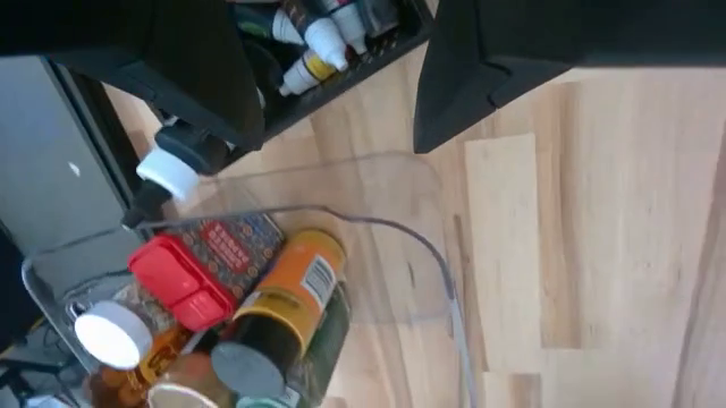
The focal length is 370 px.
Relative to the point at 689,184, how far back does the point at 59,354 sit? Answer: 178.0 cm
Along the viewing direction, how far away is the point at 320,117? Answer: 24.3 cm
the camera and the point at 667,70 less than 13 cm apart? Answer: no
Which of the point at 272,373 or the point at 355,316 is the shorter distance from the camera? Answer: the point at 272,373
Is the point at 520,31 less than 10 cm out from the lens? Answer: yes
